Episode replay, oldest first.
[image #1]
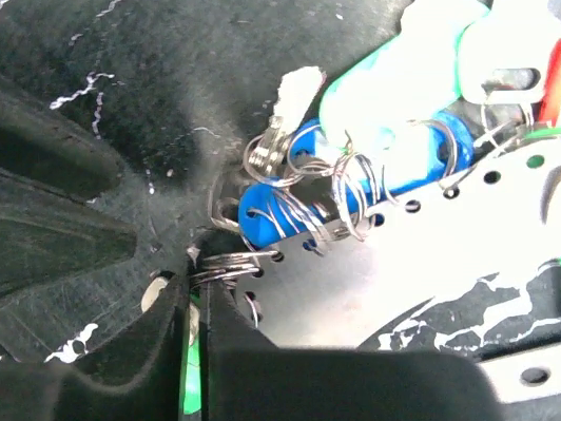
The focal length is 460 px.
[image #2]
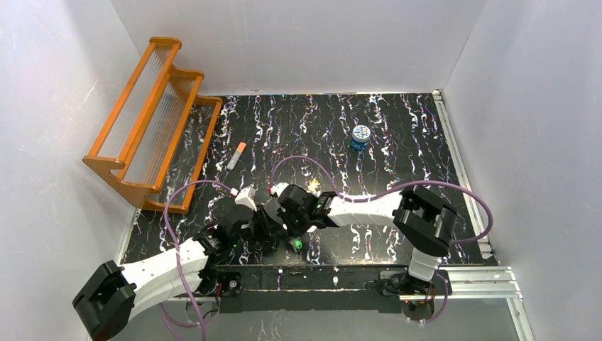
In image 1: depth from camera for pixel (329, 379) 3.3 centimeters, roughly.
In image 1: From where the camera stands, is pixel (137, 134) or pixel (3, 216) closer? Pretty sure it's pixel (3, 216).
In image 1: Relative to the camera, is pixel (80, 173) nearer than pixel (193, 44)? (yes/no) Yes.
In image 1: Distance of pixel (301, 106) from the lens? That's 13.0 centimeters.
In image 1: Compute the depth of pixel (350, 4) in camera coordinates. Estimated at 12.5 centimeters.
